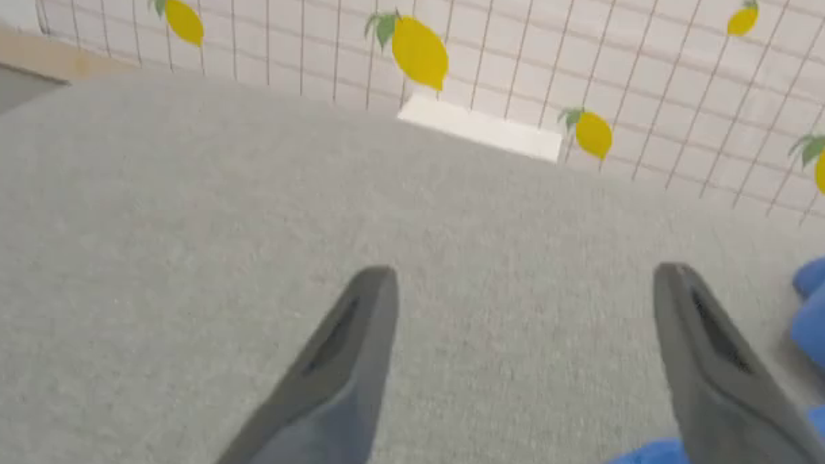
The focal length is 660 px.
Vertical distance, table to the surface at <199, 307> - 0.00 m
